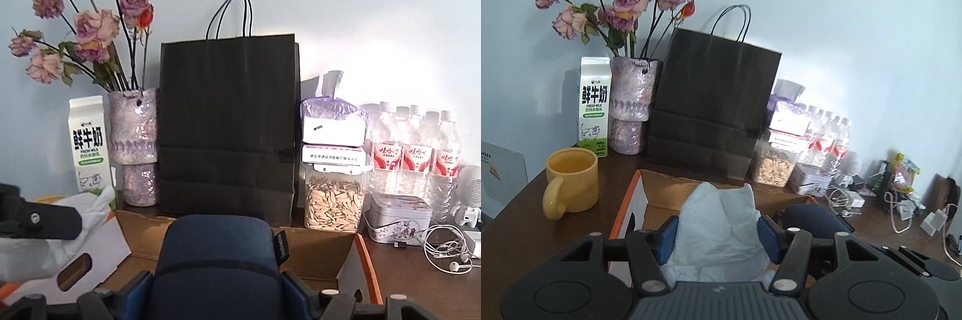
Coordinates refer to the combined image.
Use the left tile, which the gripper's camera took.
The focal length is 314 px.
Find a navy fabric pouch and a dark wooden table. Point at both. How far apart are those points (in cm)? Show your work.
Navy fabric pouch: pixel (218, 270), depth ≈ 12.0 cm
Dark wooden table: pixel (469, 303), depth ≈ 29.1 cm
Offset across the image ≈ 34.2 cm
Depth offset = 29.1 - 12.0 = 17.1 cm
Total distance = sqrt(offset across the image^2 + depth offset^2) = sqrt(34.2^2 + 17.1^2) = 38.2 cm
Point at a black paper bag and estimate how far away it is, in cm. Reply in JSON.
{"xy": [228, 122], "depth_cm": 52.4}
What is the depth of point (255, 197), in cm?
54.3
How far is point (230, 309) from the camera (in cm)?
10.5
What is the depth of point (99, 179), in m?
0.596
